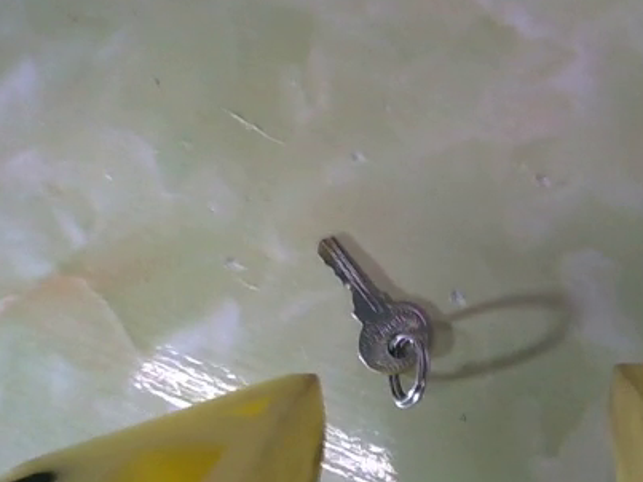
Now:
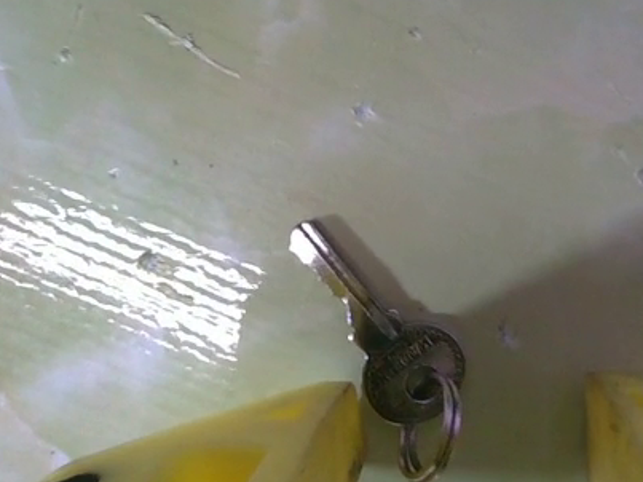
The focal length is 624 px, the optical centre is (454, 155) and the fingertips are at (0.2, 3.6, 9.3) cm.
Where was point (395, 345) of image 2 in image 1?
[381, 318]
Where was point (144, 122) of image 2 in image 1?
[230, 177]
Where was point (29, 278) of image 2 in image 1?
[161, 280]
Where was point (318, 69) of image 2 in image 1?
[330, 134]
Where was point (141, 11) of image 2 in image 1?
[229, 112]
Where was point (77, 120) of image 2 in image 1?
[192, 179]
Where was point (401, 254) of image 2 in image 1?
[386, 251]
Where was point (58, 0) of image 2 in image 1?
[185, 111]
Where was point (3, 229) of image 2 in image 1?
[150, 248]
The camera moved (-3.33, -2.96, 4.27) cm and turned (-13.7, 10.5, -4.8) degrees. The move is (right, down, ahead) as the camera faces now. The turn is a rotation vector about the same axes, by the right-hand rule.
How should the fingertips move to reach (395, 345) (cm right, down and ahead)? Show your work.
Same point in image 1: (381, 318)
Lens distortion: small
Without the rotation = (381, 318) rotated by (13.7, -10.5, 4.8) degrees = (258, 157)
Parallax in y = 157 - 345 = -188 px
Pixels from centre = 157 - 155 = 2 px
Depth = (focal length × move down - pixels from centre × move ahead) / parallax = (624 × (-2.96) - 2 × 4.27) / (-188) = (-1847.04 - 8.54) / (-188) = -1855.58 / (-188) = 9.9 cm
Right of the camera = (x - centre x) × depth / focal length = (395 - 454) × 9.9 / 624 = -0.9 cm
Down from the camera = (y - centre y) × depth / focal length = (345 - 155) × 9.9 / 624 = 3.0 cm
From the fingertips = (right, down, depth) - fingertips = (-0.9, 3.0, 9.9) - (0.2, 3.6, 9.3) = (-1.1, -0.6, 0.6) cm
Is that point where the fingertips would close? maybe
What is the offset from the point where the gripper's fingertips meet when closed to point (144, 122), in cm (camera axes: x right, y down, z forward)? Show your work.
Same point in image 1: (230, 177)
Lens distortion: small
Without the rotation = (230, 177) rotated by (13.7, -10.5, 4.8) degrees = (87, -6)
Parallax in y = -6 - 122 = -128 px
Pixels from centre = -6 - 155 = -161 px
Depth = (focal length × move down - pixels from centre × move ahead) / parallax = (624 × (-2.96) - (-161) × 4.27) / (-128) = (-1847.04 - (-687.47)) / (-128) = -1159.57 / (-128) = 9.1 cm
Right of the camera = (x - centre x) × depth / focal length = (144 - 454) × 9.1 / 624 = -4.5 cm
Down from the camera = (y - centre y) × depth / focal length = (122 - 155) × 9.1 / 624 = -0.5 cm
From the fingertips = (right, down, depth) - fingertips = (-4.5, -0.5, 9.1) - (0.2, 3.6, 9.3) = (-4.7, -4.1, -0.2) cm
Is that point where the fingertips would close? no
